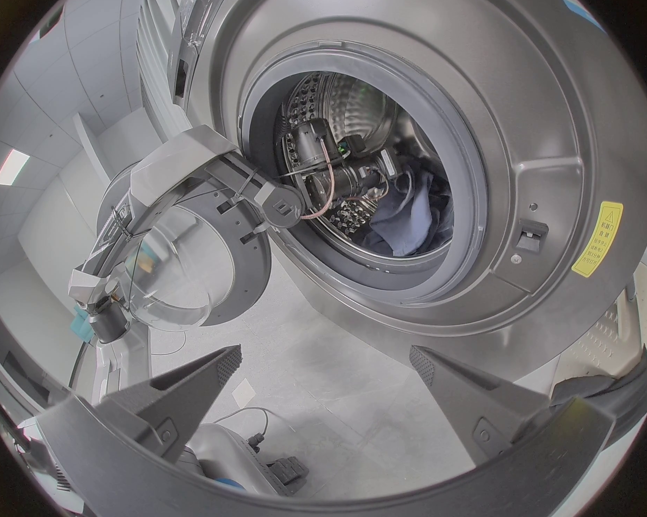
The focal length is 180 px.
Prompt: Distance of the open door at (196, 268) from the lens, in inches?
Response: 14.3 inches.

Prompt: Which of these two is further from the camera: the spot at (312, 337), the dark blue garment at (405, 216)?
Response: The spot at (312, 337).

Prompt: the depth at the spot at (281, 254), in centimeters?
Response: 44.7 centimeters.

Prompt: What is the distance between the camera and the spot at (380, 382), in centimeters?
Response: 42.5 centimeters.

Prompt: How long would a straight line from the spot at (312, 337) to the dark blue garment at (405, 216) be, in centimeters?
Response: 49.9 centimeters.

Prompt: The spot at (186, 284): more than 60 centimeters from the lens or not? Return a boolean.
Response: False

